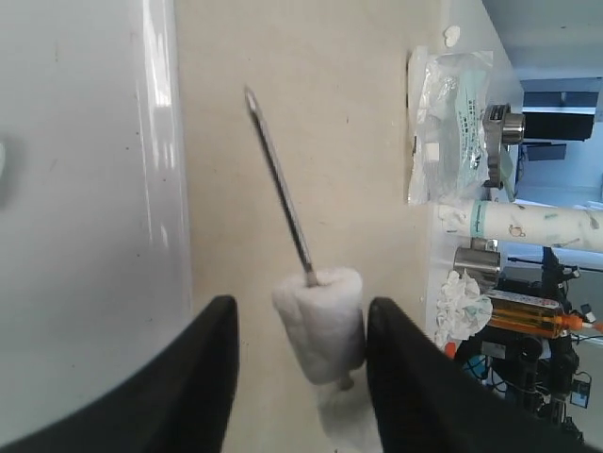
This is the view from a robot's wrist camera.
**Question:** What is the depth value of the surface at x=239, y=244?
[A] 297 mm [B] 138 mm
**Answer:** A

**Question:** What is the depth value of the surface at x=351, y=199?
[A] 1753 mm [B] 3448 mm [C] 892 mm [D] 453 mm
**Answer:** D

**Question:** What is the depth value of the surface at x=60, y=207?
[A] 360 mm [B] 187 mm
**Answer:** B

